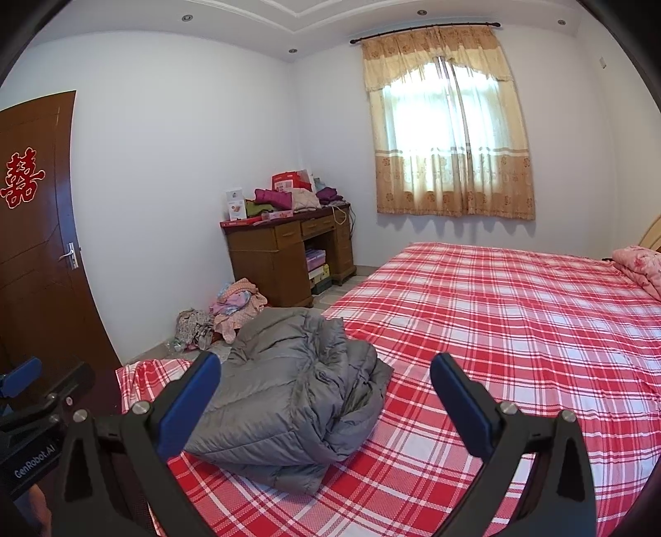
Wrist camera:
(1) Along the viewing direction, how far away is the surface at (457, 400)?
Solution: 0.09 m
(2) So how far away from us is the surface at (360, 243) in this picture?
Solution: 2.40 m
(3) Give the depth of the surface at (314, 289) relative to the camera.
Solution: 2.13 m
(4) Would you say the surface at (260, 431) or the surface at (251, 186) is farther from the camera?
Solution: The surface at (251, 186)
